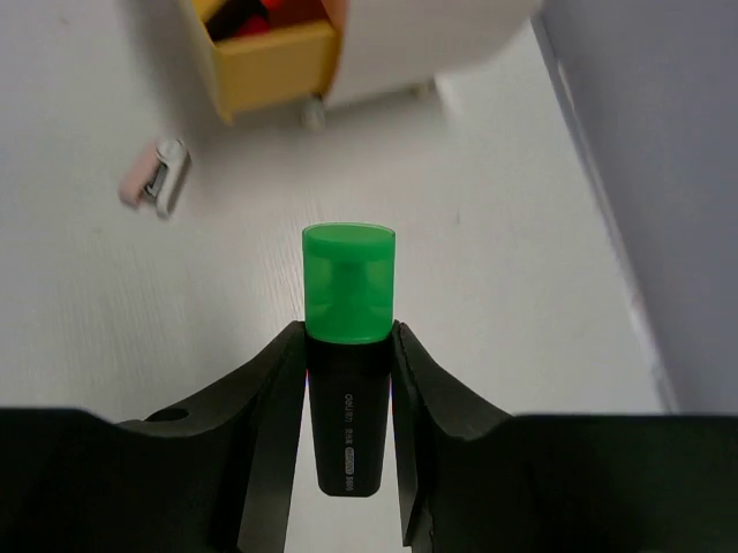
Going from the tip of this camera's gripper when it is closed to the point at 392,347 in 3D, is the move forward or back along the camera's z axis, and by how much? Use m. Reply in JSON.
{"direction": "back", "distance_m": 0.020}

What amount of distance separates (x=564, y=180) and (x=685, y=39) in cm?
15.9

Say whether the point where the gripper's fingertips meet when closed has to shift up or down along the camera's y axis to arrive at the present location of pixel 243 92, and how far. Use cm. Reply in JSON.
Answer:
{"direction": "up", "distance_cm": 14.0}

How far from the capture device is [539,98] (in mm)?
514

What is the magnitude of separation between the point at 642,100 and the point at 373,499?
0.467 m

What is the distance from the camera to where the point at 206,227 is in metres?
0.401

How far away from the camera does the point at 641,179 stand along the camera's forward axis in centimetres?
47.1

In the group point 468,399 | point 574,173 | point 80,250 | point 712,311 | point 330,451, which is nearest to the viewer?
point 468,399

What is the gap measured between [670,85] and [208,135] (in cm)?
43.8

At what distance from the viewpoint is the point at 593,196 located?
1.664ft

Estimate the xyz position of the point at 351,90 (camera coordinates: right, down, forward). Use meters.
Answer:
(-0.014, -0.145, 0.339)

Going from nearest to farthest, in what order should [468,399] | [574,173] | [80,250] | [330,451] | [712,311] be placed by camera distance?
[468,399] → [330,451] → [80,250] → [712,311] → [574,173]

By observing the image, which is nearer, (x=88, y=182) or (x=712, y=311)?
(x=88, y=182)

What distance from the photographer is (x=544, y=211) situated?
0.487 m

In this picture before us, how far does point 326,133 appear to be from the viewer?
444 millimetres

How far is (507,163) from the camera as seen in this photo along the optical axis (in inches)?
19.19

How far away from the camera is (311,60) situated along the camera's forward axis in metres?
0.289

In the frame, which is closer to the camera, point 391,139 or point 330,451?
point 330,451

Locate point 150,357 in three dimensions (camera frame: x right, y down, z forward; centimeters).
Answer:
(-18.0, 6.1, 37.0)

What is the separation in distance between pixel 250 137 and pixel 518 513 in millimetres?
442

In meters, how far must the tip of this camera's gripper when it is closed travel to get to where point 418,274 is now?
0.295

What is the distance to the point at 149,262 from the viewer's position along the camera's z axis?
0.384m

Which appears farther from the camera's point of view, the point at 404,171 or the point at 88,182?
the point at 404,171

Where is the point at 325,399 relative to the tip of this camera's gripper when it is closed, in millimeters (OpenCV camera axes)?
(-7, 18, -16)

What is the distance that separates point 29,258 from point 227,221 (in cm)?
15.9

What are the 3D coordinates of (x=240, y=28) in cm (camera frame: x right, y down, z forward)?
(-8.2, -16.2, 28.3)

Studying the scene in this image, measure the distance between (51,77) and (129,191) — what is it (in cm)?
13.7
